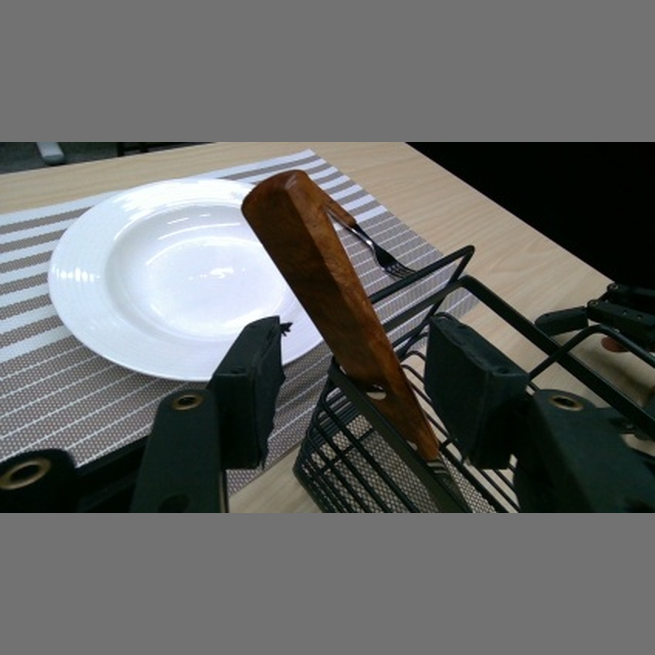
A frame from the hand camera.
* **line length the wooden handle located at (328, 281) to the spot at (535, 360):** 28.9 centimeters
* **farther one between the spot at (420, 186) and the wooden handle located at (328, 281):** The spot at (420, 186)
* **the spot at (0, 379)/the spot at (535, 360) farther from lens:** The spot at (535, 360)
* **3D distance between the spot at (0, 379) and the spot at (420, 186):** 46.7 centimeters
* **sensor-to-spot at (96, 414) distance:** 20.1 centimeters
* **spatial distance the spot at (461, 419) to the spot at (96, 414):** 21.2 centimeters
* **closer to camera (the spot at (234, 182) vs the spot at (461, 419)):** The spot at (461, 419)
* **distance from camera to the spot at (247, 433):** 7.8 centimeters
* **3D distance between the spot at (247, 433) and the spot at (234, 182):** 29.3 centimeters
